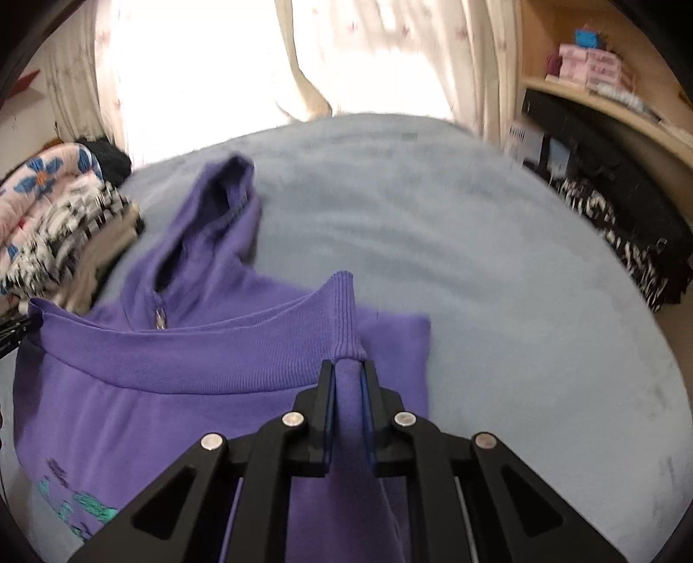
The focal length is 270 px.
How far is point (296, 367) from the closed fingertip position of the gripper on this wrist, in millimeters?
44

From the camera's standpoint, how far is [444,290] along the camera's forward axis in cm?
24.7

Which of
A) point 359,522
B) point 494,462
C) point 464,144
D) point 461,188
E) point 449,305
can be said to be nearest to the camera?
point 494,462

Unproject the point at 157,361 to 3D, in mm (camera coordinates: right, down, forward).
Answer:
(-150, 51, 166)

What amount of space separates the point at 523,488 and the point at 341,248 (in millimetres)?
283

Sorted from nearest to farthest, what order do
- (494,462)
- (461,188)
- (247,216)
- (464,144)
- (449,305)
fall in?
(494,462), (449,305), (247,216), (461,188), (464,144)

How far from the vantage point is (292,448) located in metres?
0.065

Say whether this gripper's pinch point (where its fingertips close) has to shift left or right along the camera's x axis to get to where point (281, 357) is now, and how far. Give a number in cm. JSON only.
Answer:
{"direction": "left", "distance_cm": 4.3}

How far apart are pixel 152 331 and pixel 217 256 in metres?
0.123

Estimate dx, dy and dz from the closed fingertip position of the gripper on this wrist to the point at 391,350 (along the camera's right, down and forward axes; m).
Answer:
(0.032, 0.003, 0.063)

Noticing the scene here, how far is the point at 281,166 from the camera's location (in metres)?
0.491

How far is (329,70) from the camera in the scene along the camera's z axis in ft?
2.340

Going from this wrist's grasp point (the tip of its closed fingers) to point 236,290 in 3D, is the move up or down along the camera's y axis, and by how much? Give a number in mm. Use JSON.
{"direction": "up", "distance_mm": 43}

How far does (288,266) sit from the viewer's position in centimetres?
28.8

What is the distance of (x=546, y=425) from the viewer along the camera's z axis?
142 mm

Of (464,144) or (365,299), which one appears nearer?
(365,299)

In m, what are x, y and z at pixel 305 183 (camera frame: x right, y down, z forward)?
(-0.073, -0.198, 0.426)

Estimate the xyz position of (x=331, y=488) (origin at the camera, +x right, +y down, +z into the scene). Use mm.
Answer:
(-6, 71, 80)

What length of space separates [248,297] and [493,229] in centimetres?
30.7

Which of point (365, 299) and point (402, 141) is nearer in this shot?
point (365, 299)

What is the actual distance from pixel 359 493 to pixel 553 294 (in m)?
0.272

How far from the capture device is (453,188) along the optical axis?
0.378 m

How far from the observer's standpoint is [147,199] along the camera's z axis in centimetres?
53.0

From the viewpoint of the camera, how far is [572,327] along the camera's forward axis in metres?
0.193

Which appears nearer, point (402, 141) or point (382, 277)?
point (382, 277)

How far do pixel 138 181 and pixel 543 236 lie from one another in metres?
1.199

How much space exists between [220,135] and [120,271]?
2.768 feet
